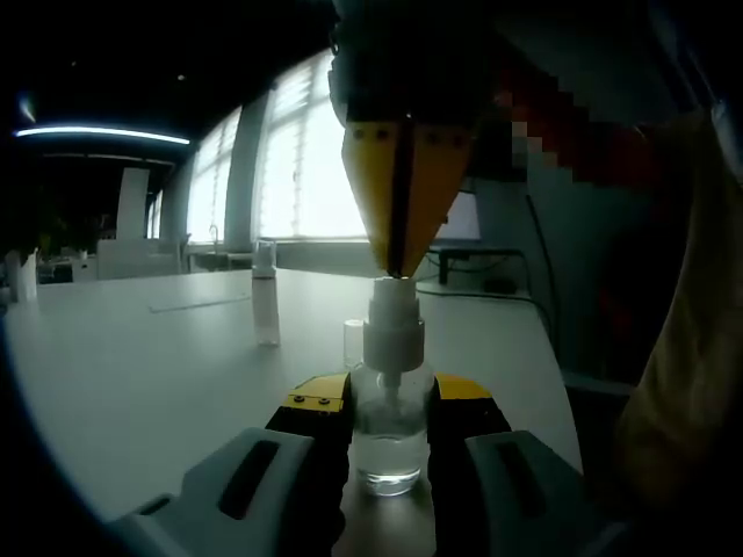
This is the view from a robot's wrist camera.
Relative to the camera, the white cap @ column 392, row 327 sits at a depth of 8 centimeters.
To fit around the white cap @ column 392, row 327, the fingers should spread 2 centimeters.
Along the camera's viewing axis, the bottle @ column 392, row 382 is 8 centimeters out.
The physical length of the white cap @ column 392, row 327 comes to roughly 3 centimeters.
